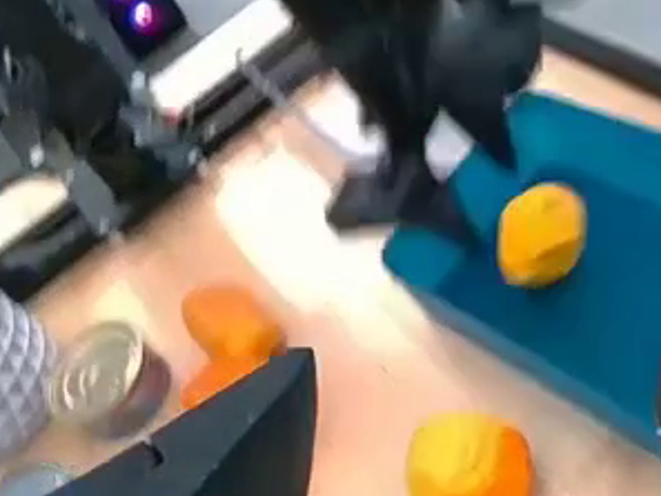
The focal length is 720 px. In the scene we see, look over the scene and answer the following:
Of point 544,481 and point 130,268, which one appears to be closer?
point 544,481

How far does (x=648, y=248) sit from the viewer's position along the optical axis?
0.493 m

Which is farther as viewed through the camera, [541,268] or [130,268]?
[130,268]

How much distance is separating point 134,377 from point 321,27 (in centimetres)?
30.4

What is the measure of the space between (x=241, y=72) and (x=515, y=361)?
482mm

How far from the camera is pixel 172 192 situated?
74.3 cm

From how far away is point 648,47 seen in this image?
5.832 ft

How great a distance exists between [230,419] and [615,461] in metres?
0.399

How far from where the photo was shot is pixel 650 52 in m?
1.769

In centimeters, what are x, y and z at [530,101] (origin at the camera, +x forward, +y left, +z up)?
(54.0, -15.4, 11.3)

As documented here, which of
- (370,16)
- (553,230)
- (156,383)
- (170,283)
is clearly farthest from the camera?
(170,283)

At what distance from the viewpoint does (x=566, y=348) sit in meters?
0.475

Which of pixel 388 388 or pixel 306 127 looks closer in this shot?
pixel 388 388

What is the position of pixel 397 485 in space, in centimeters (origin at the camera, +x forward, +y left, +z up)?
(47.0, -4.4, -15.6)

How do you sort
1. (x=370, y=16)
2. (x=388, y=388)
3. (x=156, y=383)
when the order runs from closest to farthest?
1. (x=370, y=16)
2. (x=388, y=388)
3. (x=156, y=383)

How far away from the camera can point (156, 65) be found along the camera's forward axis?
259.1 centimetres

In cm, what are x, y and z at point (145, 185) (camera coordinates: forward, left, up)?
(73.4, 17.7, 6.1)

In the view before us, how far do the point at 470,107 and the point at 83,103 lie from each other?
1.216 ft

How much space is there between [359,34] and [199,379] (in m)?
0.256

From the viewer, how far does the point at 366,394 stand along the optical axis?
52.0 centimetres

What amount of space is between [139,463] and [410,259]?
1.499ft

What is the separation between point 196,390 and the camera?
50.4 centimetres

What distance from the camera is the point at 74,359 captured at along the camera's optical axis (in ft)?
1.961
